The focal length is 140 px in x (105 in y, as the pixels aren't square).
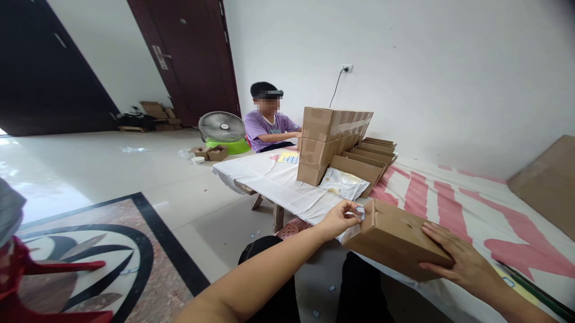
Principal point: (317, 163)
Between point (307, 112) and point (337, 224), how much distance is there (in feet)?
1.468

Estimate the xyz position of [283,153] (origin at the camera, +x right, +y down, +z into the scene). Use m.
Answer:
(-0.237, -0.092, 0.989)

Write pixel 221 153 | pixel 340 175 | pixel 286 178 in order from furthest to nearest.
pixel 221 153 → pixel 286 178 → pixel 340 175

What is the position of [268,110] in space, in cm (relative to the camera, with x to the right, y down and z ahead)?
(-37.7, -54.6, 108.8)

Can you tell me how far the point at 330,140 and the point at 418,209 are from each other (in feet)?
1.728

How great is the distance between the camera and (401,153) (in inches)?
50.30

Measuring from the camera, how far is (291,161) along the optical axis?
88.9 cm

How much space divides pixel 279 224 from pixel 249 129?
37.15 inches

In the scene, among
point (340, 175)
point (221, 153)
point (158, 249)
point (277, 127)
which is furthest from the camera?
point (221, 153)

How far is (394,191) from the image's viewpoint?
0.702 meters

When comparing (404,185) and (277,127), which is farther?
(277,127)

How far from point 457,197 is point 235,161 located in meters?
1.227

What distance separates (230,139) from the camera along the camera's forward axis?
1.964 m

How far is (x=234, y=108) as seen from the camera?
2.158 meters

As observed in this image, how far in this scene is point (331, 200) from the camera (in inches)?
22.74

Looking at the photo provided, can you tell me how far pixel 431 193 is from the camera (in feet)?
2.368

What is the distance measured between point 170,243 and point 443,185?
1.631m

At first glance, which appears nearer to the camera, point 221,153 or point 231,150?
point 221,153

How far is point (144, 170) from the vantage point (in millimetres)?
1733

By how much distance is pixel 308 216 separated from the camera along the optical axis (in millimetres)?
481

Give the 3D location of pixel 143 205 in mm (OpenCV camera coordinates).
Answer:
(-1305, 413, 1051)

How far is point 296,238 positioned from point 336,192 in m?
0.344

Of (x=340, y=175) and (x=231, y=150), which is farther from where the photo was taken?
(x=231, y=150)
